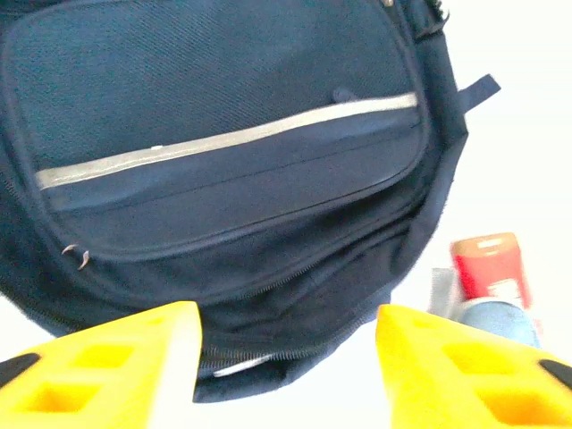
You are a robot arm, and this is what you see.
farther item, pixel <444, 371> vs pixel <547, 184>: pixel <547, 184>
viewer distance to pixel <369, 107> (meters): 0.225
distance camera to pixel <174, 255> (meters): 0.180
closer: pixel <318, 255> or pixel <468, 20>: pixel <318, 255>
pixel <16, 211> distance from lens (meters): 0.180
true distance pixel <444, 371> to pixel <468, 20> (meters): 0.459
